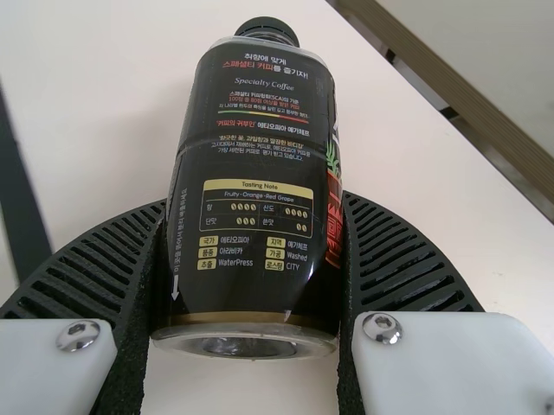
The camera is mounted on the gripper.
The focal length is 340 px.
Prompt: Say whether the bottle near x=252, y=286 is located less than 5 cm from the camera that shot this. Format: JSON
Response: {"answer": false}

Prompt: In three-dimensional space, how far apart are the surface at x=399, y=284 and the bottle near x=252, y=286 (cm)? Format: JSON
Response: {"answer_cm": 3.6}

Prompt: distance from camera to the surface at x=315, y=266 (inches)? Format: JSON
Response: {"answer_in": 3.6}

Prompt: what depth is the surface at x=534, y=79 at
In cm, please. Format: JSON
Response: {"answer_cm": 33.6}

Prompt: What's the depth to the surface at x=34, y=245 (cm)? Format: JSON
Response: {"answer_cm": 18.8}

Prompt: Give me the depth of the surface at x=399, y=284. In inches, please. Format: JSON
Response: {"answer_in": 3.2}

